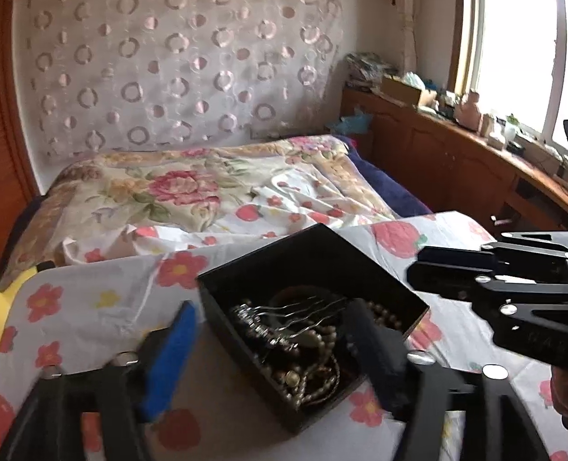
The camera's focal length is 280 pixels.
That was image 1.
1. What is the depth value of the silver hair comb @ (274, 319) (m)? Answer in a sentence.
The silver hair comb @ (274, 319) appears at a camera distance of 0.21 m.
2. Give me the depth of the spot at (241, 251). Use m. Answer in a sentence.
The distance between the lens and the spot at (241, 251) is 0.30 m.
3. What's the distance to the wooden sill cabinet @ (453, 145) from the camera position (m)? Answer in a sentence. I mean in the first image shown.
The range from the camera to the wooden sill cabinet @ (453, 145) is 1.21 m.
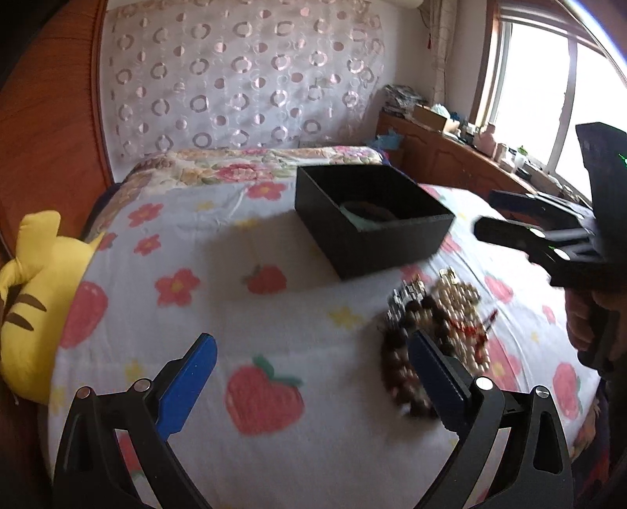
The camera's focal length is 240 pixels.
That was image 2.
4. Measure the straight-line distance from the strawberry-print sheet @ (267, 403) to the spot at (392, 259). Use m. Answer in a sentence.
The segment joining the strawberry-print sheet @ (267, 403) and the spot at (392, 259) has a length of 0.16 m.
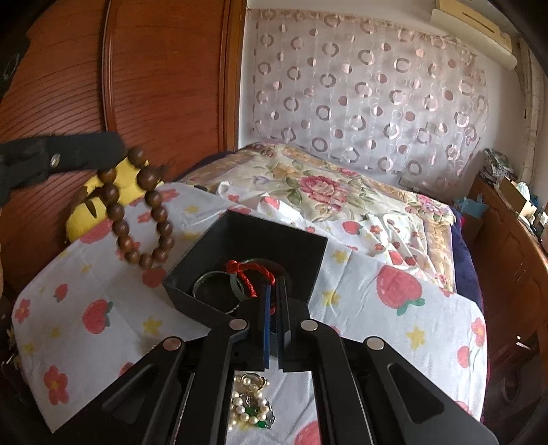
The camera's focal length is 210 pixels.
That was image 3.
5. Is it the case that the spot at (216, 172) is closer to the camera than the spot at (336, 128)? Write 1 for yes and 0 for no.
1
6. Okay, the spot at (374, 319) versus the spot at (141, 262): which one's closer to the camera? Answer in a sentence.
Comparing how far the spot at (374, 319) and the spot at (141, 262) are from the camera, the nearer is the spot at (141, 262).
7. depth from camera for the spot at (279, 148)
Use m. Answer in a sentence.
The photo places the spot at (279, 148) at a depth of 1.26 m.
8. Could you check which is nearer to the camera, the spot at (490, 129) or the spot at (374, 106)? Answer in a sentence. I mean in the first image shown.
Of the two, the spot at (490, 129) and the spot at (374, 106), the one nearest the camera is the spot at (490, 129).
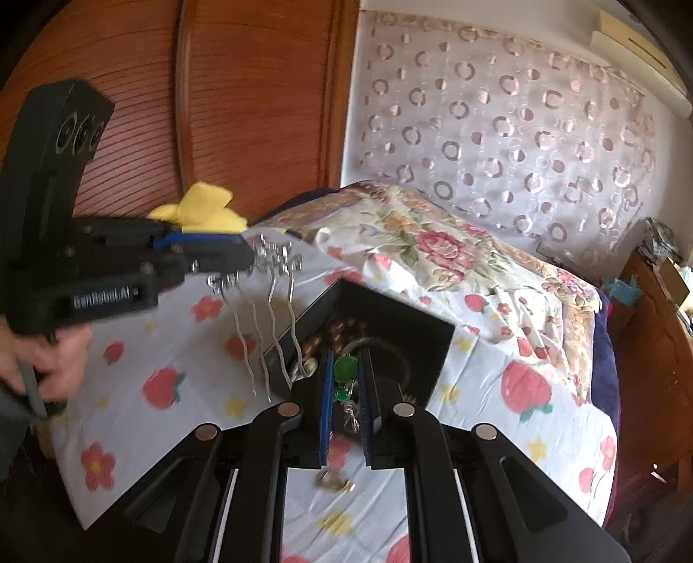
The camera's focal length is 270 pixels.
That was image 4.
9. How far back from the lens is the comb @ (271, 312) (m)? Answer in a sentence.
The range from the camera to the comb @ (271, 312) is 0.30 m.
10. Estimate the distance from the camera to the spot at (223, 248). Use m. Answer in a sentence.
The distance from the camera to the spot at (223, 248) comes out to 0.13 m.
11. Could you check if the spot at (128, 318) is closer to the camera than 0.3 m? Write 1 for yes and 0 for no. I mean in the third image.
1
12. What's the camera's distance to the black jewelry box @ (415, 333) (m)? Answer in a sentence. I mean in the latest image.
The black jewelry box @ (415, 333) is at a depth of 0.25 m.
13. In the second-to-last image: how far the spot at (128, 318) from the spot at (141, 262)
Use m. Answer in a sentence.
Measured point to point, the spot at (128, 318) and the spot at (141, 262) are 0.12 m apart.
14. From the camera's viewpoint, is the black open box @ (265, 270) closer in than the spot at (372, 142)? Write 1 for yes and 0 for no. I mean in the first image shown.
1
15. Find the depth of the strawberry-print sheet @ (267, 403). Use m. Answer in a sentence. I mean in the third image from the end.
The strawberry-print sheet @ (267, 403) lies at roughly 0.13 m from the camera.
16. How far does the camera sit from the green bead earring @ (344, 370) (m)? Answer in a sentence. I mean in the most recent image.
The green bead earring @ (344, 370) lies at roughly 0.11 m from the camera.
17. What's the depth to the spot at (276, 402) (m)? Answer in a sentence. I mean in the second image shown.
The distance between the lens and the spot at (276, 402) is 0.13 m.
